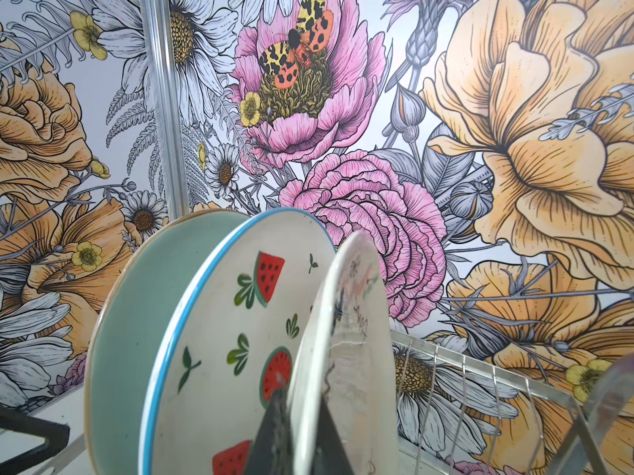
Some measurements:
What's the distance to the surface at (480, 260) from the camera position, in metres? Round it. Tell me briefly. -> From the lens, the surface at (480, 260) is about 0.40 metres away.
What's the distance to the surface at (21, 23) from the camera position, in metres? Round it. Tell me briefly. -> From the lens, the surface at (21, 23) is about 0.43 metres away.
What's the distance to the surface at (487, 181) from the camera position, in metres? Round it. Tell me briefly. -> From the lens, the surface at (487, 181) is about 0.38 metres away.
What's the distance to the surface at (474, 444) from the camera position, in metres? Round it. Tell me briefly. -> From the lens, the surface at (474, 444) is about 0.47 metres away.
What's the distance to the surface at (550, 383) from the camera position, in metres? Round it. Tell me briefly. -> From the lens, the surface at (550, 383) is about 0.39 metres away.
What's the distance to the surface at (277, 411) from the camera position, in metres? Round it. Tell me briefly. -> From the lens, the surface at (277, 411) is about 0.08 metres away.
